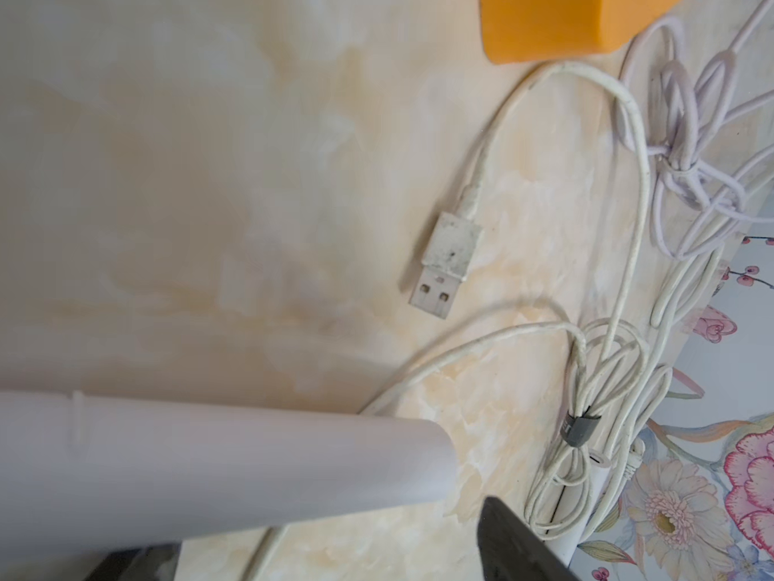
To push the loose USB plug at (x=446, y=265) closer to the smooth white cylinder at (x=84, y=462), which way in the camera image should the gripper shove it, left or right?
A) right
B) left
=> B
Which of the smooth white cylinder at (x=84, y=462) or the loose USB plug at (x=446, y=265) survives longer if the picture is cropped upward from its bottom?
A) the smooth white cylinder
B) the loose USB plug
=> B
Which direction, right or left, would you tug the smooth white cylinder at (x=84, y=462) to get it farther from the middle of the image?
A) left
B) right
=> A
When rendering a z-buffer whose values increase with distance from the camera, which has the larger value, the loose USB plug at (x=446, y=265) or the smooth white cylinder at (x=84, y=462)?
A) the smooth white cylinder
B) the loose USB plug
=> B
